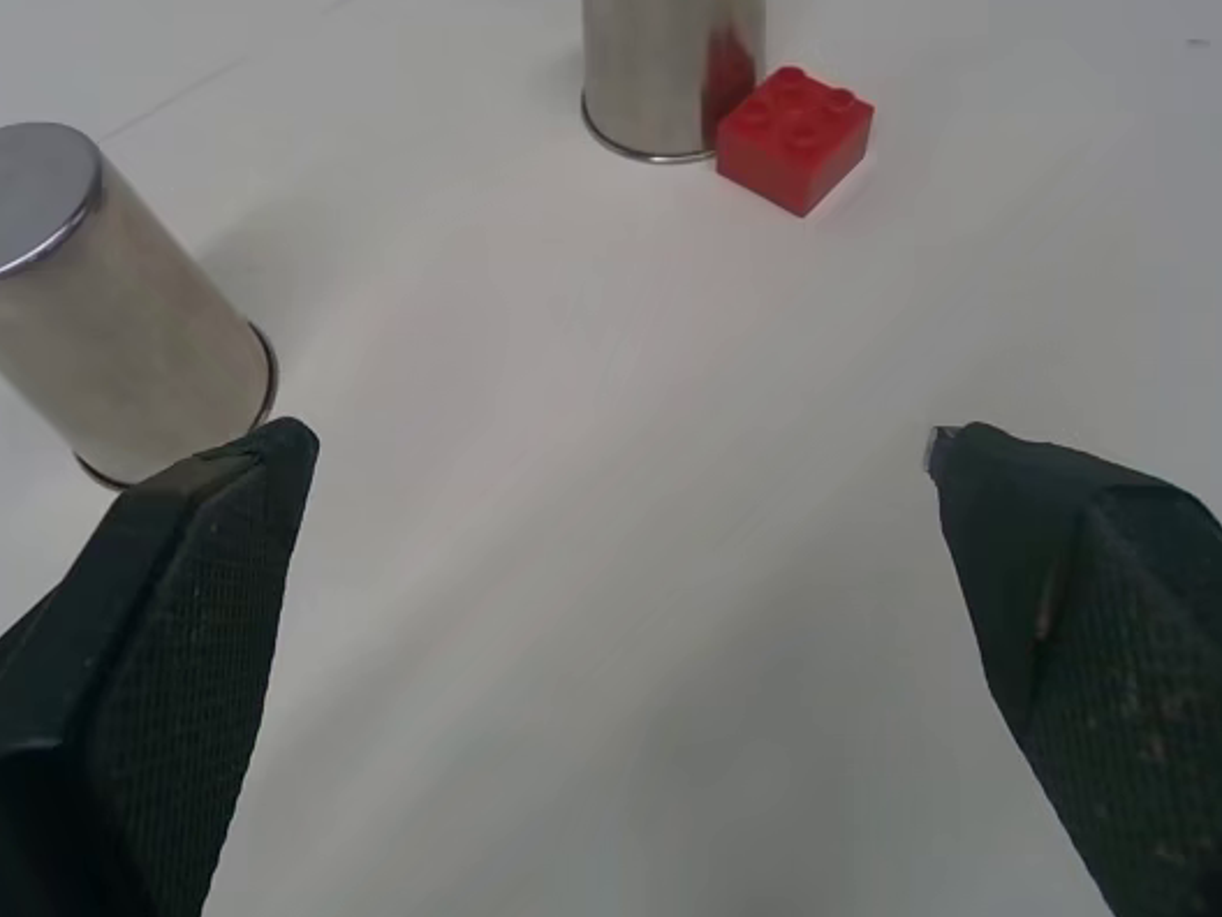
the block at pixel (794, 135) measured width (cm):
3.6
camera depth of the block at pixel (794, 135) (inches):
9.7
